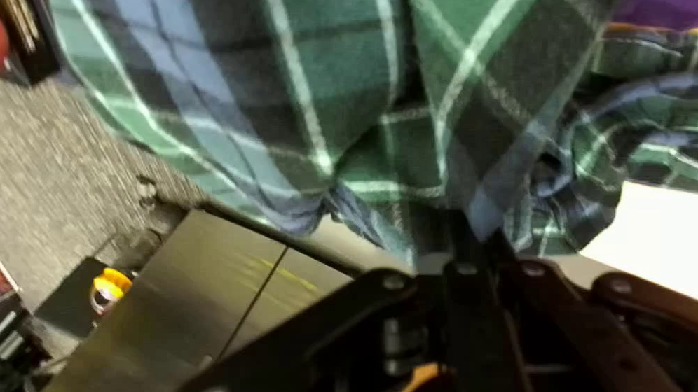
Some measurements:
Input: Let me know the depth of the point at [106, 250].
Output: approx. 2.45 m
Input: Report the depth value at the point at [401, 345].
Output: approx. 0.12 m
Input: What's the as-the-crow-flies distance from the point at [401, 345] to the point at [53, 317]?
Output: approx. 2.45 m
Input: How far off is the point at [172, 307] from whoever took this picture?
Output: approx. 1.97 m
Input: Any idea how far the point at [30, 113] is from the point at [172, 307]?
Output: approx. 0.86 m
Input: distance from camera to the point at [237, 364]?
Output: approx. 0.09 m
Input: Can you tell if the point at [111, 356] is more than 1 m away from the camera?
Output: yes
